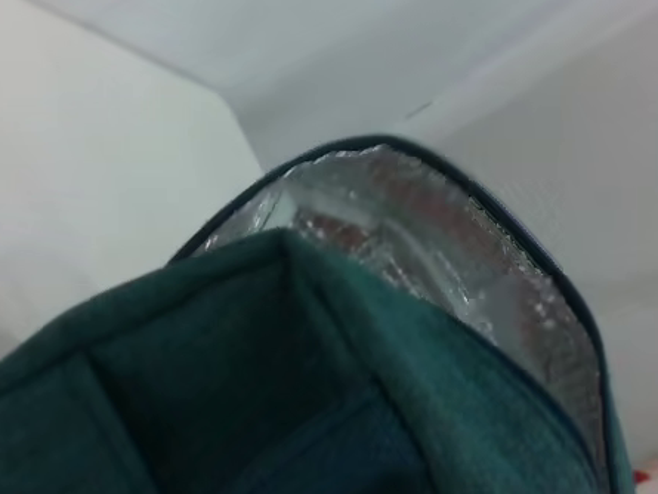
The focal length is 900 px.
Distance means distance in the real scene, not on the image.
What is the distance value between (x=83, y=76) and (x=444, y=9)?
466mm

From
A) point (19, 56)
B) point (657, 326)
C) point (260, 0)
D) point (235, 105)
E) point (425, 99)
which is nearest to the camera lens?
point (19, 56)

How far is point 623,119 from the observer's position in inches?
53.80

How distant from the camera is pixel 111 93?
591 millimetres

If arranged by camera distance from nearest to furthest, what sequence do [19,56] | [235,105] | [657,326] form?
1. [19,56]
2. [235,105]
3. [657,326]

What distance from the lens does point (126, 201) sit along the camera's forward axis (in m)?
0.528

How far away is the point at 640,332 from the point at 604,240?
0.153 metres

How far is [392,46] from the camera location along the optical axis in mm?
946

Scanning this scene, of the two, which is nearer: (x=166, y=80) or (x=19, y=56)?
(x=19, y=56)

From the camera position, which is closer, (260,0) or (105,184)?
(105,184)

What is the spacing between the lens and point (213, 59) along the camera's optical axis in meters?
0.766

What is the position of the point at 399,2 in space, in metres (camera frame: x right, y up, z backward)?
(0.065, 0.227, -0.846)

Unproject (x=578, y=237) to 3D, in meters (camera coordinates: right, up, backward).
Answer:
(0.379, 0.014, -1.407)

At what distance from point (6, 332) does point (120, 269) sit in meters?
0.123

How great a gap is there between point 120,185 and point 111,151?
2.7cm

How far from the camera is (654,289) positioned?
1405 millimetres

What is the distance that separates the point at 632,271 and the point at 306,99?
26.63 inches

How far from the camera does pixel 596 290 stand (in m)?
1.418

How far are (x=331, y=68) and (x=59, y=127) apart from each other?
46.7 centimetres

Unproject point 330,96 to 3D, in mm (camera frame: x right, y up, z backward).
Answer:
(1, 166, -997)

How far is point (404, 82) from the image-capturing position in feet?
3.537

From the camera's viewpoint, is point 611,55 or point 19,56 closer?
point 19,56

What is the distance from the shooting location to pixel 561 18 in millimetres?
1139
